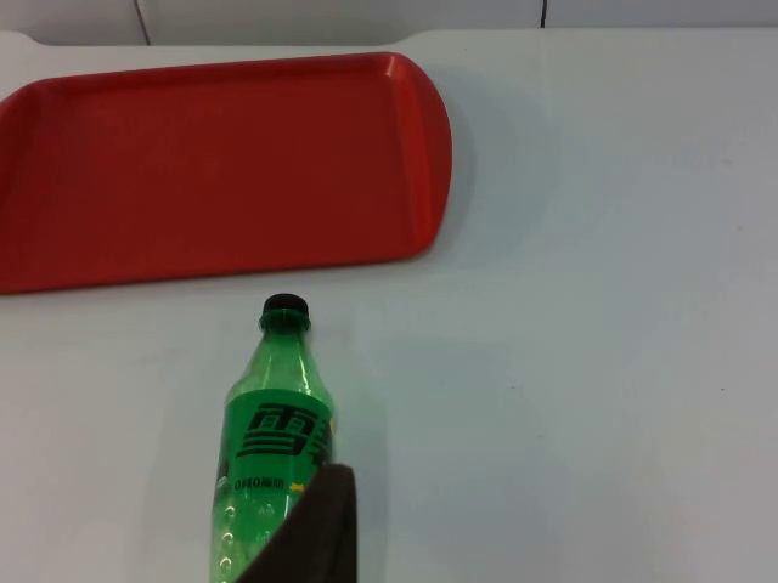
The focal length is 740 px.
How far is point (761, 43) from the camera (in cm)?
68.6
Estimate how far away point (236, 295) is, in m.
0.517
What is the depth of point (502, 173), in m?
0.587
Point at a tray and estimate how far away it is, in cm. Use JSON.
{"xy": [289, 163], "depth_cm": 60.1}
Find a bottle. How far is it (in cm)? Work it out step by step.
Pixel: (276, 431)
Edge pixels: (223, 434), (331, 448)
Size in pixels = sqrt((331 - 223)^2 + (448 - 434)^2) = 109 px
Real size: about 5.7 cm
Distance = focal length * real size / size in pixels = 740 * 5.7 / 109 = 38.7 cm
